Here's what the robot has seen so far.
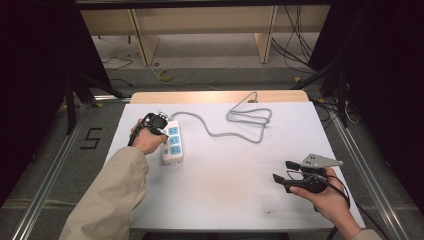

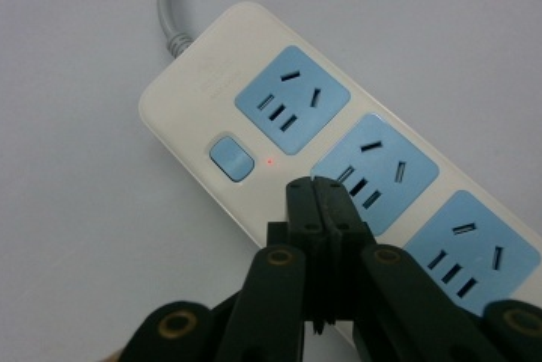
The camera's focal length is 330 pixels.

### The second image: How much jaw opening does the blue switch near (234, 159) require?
1.2 cm.

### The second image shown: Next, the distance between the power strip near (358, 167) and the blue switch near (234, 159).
4.7 cm.

